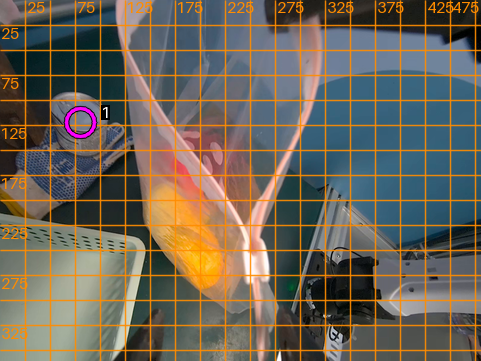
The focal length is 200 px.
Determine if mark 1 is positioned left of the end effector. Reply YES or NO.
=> YES
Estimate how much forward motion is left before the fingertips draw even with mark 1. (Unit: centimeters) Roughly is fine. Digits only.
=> 25
